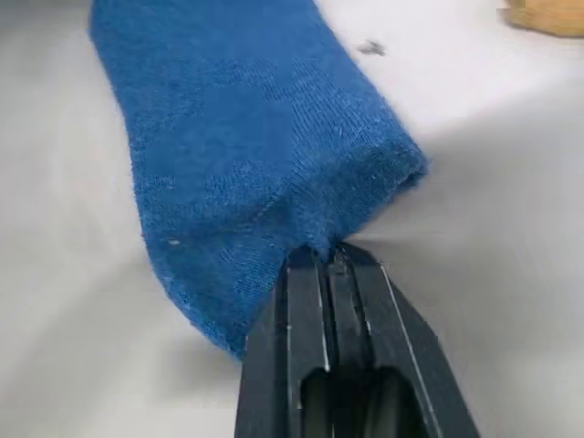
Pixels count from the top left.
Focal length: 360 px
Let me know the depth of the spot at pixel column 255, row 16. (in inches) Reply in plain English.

Approximately 4.9 inches.

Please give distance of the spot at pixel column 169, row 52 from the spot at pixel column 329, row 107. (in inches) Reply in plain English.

Close to 2.4 inches.

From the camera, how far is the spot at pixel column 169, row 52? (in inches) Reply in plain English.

Looks like 4.9 inches.

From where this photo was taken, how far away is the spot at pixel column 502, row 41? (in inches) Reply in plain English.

4.8 inches from the camera.

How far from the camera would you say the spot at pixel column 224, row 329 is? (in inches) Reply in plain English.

It's 3.5 inches away.

